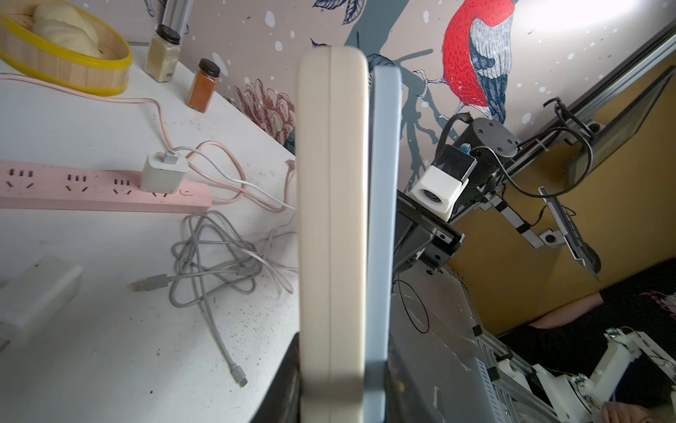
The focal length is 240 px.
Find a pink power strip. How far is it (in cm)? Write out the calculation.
Location: (60, 185)
Opposite edges: (104, 210), (106, 170)
Size in pixels = sqrt((106 - 104)**2 + (210 - 170)**2) = 40 px
Physical size ~ 5.0 cm
Depth = focal length * physical size / size in pixels = 240 * 5.0 / 40 = 30.0 cm
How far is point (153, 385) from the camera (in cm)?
24.7
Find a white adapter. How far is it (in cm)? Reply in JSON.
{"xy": [165, 168], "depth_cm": 31.7}
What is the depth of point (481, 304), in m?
1.09
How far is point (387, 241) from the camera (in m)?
0.06
